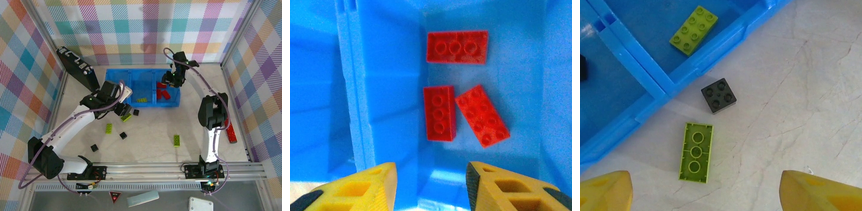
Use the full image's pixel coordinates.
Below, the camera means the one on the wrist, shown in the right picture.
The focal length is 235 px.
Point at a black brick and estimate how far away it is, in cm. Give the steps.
Position in the image: (718, 96)
Edges: (712, 83), (725, 107)
Span in pixels = sqrt((725 - 712)**2 + (107 - 83)**2) = 27 px
Actual span ~ 3.2 cm
Distance = focal length * actual span / span in pixels = 235 * 3.2 / 27 = 27.9 cm
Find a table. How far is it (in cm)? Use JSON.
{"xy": [826, 71], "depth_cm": 28.9}
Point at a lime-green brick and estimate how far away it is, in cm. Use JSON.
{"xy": [696, 152], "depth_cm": 26.0}
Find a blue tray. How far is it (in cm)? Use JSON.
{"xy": [665, 85], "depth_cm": 23.2}
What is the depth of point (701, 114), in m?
0.29
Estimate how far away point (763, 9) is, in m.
0.25
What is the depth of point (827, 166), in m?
0.27
